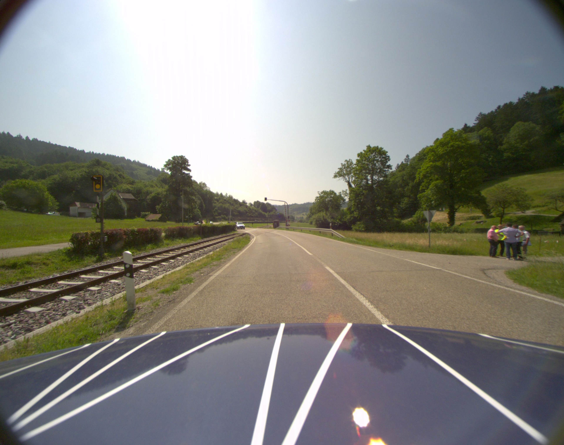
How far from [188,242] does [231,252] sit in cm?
843

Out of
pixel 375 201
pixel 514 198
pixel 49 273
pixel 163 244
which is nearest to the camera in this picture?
pixel 49 273

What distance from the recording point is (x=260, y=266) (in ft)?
25.2

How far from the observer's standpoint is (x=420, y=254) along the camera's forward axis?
972 cm

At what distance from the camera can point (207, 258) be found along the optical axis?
379 inches

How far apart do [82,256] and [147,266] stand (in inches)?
156

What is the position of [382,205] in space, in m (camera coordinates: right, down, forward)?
(19.61, -3.79, 38.93)

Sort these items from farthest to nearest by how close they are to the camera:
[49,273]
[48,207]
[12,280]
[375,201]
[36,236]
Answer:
[48,207]
[375,201]
[36,236]
[49,273]
[12,280]

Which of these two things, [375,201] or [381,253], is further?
[375,201]

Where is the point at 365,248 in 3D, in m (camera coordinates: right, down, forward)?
(4.54, 1.30, 10.89)

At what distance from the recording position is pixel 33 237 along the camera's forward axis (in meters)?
17.2

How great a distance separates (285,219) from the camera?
40.8 meters

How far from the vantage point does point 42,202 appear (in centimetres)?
7251

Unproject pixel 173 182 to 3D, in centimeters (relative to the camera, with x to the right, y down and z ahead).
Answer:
(-4310, -1670, 7791)

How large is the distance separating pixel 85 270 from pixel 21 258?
2731mm

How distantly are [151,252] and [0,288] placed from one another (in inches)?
253

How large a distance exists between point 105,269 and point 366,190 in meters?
40.9

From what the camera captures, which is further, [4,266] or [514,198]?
[514,198]

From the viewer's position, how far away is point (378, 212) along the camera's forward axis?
134 feet

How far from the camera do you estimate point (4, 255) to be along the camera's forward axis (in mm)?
9116

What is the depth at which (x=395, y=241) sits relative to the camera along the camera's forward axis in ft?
48.1

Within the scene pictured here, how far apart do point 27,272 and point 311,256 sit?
10.9m

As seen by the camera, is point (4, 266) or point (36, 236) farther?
point (36, 236)
